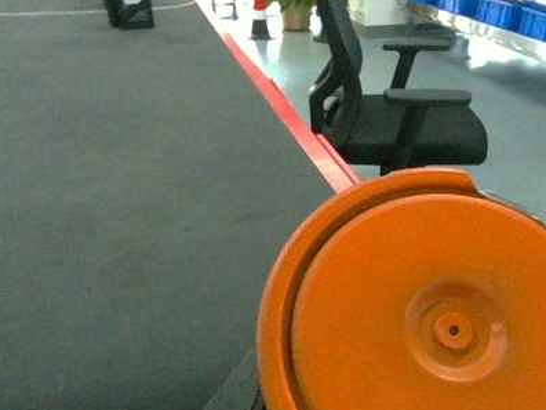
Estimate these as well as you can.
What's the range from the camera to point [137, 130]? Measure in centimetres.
Along the camera's viewing axis, point [137, 130] is 80.0 centimetres out.
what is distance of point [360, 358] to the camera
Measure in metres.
Seen from the camera, point [360, 358] lies at a depth of 0.064 metres.
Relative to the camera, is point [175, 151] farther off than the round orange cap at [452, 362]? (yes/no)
Yes.
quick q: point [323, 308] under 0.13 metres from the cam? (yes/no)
Yes.
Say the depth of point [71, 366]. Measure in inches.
The camera is separated from point [71, 366] by 16.0 inches.
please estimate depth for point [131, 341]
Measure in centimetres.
Point [131, 341] appears at a camera distance of 42.5 centimetres.
